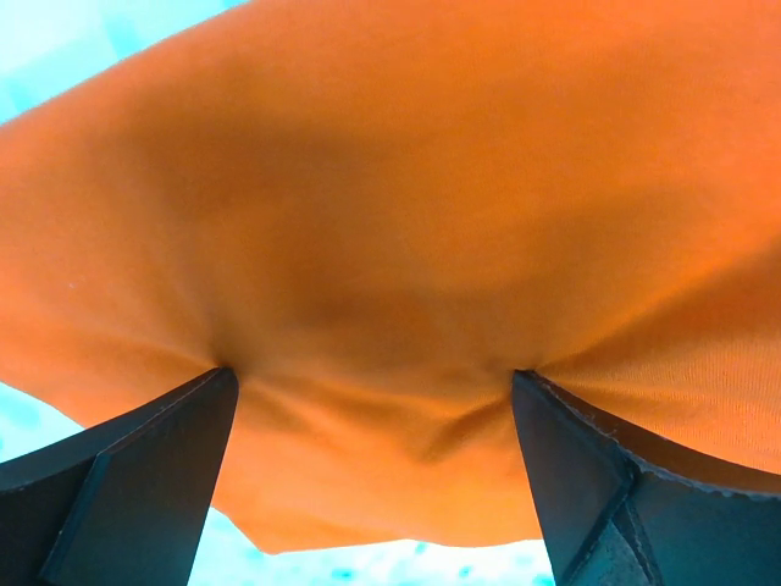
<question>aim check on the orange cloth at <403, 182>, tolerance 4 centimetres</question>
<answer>no</answer>
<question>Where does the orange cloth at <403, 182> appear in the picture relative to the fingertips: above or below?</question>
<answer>Above.</answer>
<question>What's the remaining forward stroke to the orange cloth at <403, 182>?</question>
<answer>0.4 inches.</answer>
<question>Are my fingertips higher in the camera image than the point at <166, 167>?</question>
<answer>No.</answer>
